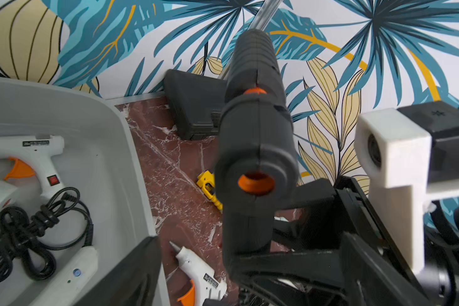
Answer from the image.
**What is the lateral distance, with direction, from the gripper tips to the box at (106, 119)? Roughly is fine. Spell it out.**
left twenty-five centimetres

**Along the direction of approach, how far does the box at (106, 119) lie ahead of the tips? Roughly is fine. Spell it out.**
twenty-seven centimetres

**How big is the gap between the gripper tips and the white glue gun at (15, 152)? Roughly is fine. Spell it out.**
forty centimetres

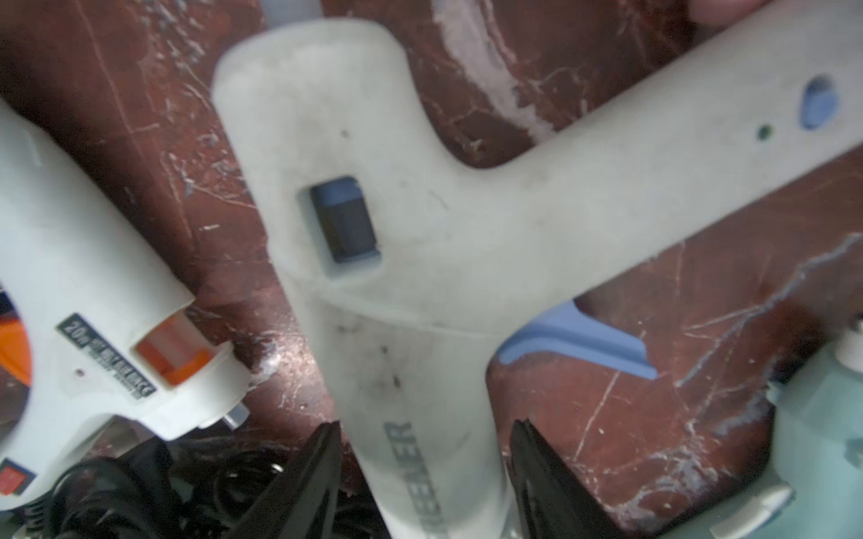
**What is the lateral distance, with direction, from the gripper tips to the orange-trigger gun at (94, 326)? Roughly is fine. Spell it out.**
left nine centimetres

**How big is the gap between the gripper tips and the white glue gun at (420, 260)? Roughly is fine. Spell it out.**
six centimetres

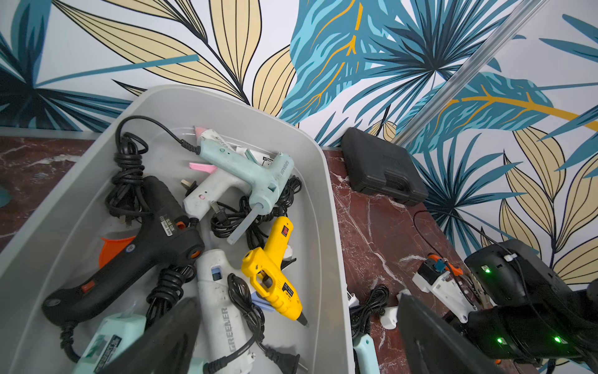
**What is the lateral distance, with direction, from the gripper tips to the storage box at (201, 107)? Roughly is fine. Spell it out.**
left eighteen centimetres

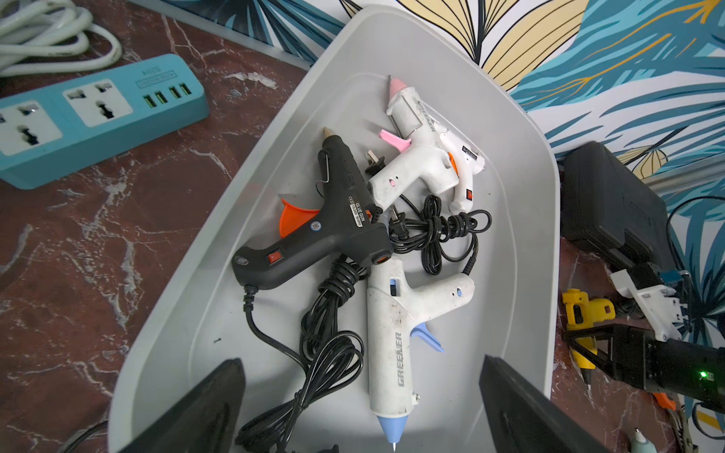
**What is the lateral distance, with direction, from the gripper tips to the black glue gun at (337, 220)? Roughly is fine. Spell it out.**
left two centimetres

